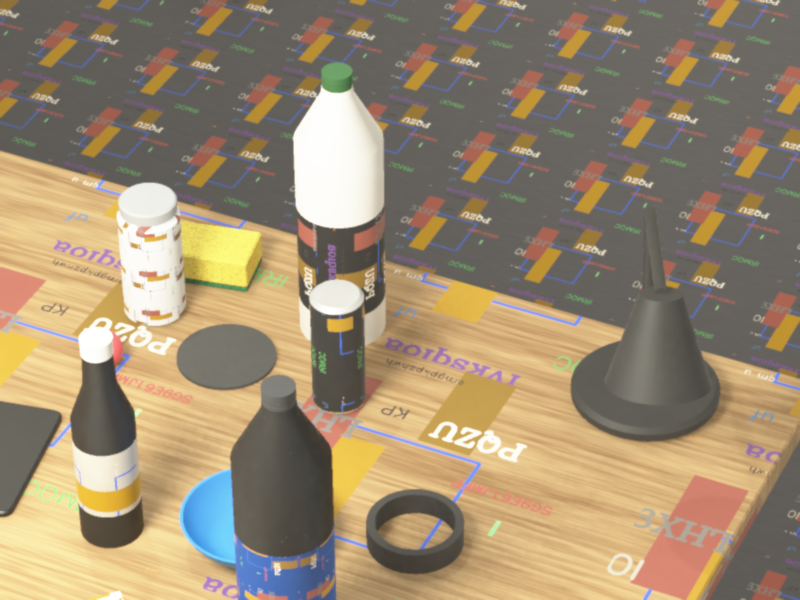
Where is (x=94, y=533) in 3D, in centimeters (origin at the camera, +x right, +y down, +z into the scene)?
(-28.7, 21.9, 288.7)

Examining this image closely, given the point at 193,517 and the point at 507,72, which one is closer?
the point at 193,517

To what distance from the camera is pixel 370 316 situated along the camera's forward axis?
122.48 inches

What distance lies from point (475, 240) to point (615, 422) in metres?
1.650

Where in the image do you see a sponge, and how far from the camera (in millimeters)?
(220,256), 3186 millimeters

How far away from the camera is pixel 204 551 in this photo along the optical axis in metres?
2.838

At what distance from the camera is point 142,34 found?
16.692 feet

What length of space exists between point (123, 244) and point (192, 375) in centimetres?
15.0

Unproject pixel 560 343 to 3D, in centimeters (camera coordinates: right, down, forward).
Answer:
(16.3, 4.4, 313.0)

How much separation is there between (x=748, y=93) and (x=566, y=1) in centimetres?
39.3

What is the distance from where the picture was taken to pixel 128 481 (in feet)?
9.363

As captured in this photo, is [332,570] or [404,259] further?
[404,259]

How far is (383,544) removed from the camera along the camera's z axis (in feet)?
9.385

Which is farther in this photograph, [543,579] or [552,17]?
[552,17]

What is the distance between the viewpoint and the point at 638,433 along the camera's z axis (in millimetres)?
2998

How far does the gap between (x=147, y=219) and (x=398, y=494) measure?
1.294 feet

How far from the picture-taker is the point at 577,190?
4.737 metres

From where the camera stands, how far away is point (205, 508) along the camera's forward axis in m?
2.911
